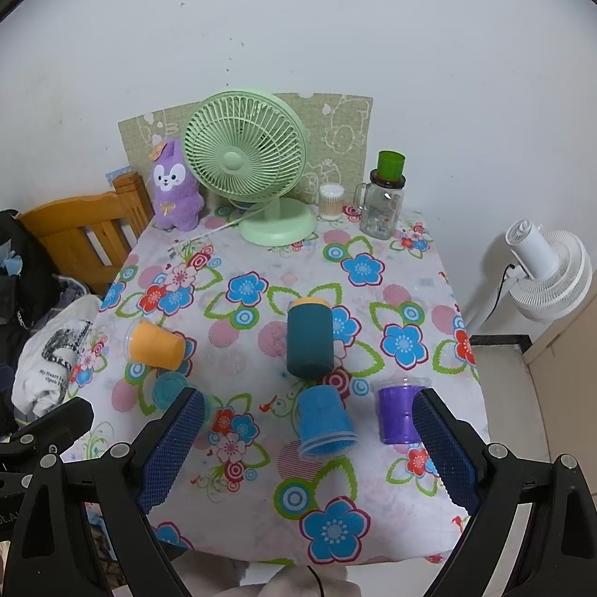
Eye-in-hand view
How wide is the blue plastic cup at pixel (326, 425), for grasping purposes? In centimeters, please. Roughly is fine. 6 centimeters
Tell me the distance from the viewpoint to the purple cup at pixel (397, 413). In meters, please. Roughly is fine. 0.32 meters
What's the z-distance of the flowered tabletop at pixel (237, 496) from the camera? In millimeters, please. 297 millimeters
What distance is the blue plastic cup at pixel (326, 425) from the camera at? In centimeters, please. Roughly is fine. 30 centimeters
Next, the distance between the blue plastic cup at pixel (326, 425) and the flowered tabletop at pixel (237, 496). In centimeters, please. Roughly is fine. 15 centimeters
